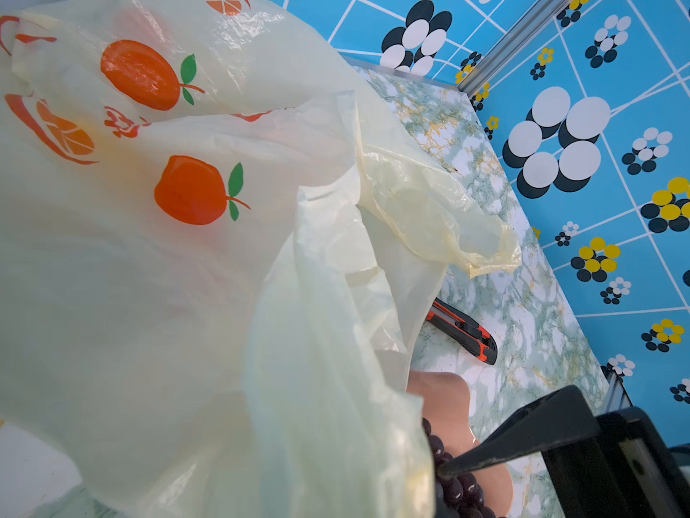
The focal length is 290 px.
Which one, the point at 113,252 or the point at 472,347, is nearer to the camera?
the point at 113,252

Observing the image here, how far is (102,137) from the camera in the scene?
19.7 centimetres

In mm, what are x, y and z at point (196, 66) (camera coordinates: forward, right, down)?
(249, -119, -148)

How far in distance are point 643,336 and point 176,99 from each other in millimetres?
850

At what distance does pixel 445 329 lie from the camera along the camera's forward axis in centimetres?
37.0

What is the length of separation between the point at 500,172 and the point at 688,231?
34.8 cm

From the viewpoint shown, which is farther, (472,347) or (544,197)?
(544,197)

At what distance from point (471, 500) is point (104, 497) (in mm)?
259

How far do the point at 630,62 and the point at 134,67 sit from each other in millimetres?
742

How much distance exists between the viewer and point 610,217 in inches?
20.65

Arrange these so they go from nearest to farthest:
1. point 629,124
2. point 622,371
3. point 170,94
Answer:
point 170,94 < point 629,124 < point 622,371

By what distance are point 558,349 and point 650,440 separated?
0.468 meters

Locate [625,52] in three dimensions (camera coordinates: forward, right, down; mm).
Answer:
(444, 521, -359)

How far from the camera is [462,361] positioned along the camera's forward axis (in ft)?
1.245

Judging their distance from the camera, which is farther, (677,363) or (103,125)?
(677,363)

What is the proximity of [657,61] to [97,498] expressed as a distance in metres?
0.842

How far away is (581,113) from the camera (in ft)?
1.710

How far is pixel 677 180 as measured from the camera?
0.432 meters

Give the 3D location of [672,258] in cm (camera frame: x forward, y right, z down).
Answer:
(46.4, 62.1, 0.2)

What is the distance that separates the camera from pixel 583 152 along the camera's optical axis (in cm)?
53.4

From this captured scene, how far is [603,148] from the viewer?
1.657 feet

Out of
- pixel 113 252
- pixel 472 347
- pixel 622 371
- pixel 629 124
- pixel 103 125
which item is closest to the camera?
pixel 113 252

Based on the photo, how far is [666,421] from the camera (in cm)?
53.1
